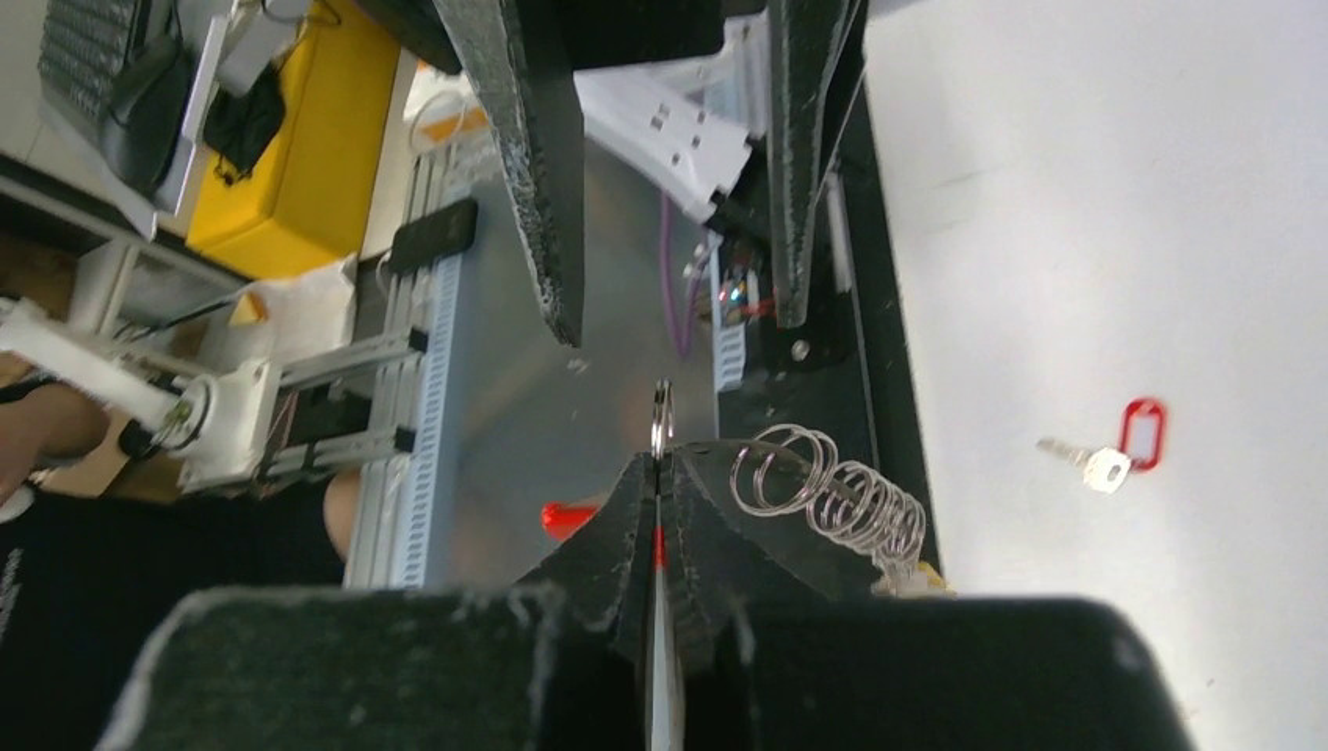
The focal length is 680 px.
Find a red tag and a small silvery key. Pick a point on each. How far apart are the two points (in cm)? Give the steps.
Red tag: at (1145, 413), depth ≈ 43.7 cm
Small silvery key: at (1104, 465), depth ≈ 43.8 cm
Difference in the image plane ≈ 4.3 cm
Depth difference = 43.8 - 43.7 = 0.1 cm
Distance = √(difference in the image plane² + depth difference²) = √(4.3² + 0.1²) = 4.3 cm
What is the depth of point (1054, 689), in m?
0.030
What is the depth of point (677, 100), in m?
0.496
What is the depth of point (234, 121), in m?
2.163
